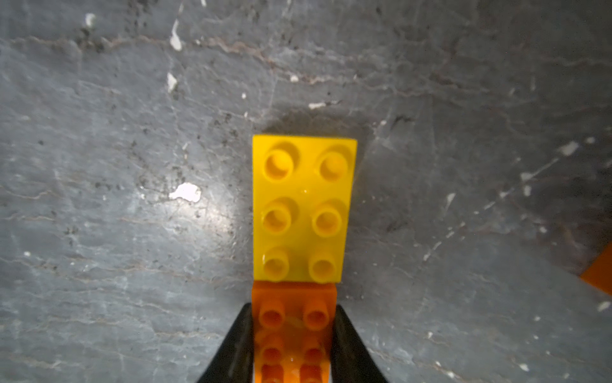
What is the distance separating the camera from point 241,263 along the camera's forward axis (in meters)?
0.097

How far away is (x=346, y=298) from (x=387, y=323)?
27mm

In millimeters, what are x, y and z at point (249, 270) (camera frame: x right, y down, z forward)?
(-21, 33, 98)

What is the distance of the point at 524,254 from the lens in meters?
0.098

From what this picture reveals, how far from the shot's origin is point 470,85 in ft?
0.258

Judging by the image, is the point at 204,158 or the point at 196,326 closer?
the point at 204,158

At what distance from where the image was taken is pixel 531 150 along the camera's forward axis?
85mm

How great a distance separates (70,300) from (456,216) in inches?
7.11

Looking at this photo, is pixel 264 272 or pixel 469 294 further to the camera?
pixel 469 294

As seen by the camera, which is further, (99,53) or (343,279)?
(343,279)

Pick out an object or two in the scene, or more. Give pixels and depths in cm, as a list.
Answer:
- clamped orange brick (294, 334): 8.3 cm

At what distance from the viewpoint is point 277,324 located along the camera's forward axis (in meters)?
0.079

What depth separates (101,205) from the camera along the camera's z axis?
89 mm

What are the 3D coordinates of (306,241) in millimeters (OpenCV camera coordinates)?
(4, 16, 74)

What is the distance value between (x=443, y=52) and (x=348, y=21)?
0.035 metres

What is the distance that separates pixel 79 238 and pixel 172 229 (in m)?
0.041

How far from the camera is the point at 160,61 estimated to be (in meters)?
0.075

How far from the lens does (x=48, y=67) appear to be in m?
0.075
